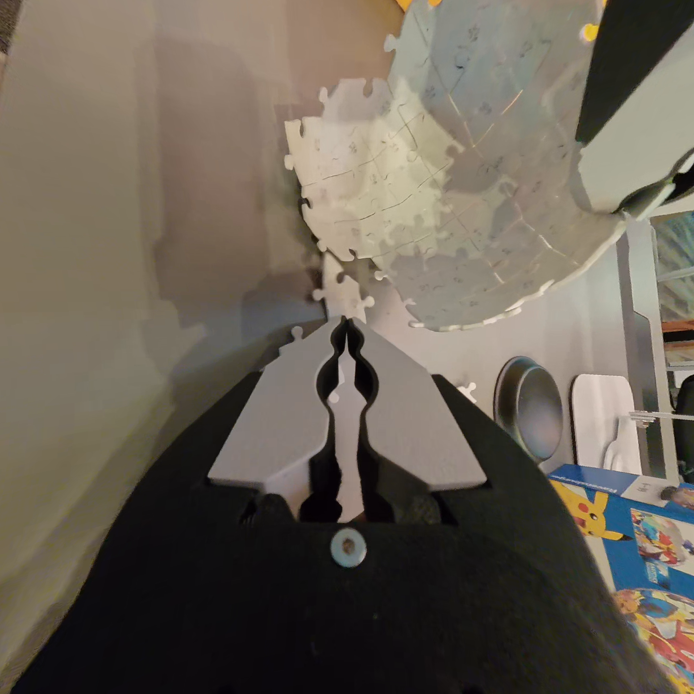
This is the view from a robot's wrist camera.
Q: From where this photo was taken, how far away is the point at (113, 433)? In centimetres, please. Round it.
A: 10 cm.
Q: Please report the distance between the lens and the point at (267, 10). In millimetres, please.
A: 153 mm.
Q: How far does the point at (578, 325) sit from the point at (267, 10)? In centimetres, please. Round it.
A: 37 cm.
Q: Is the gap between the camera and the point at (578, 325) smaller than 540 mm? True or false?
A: True.
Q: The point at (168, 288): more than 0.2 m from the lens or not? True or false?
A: False.
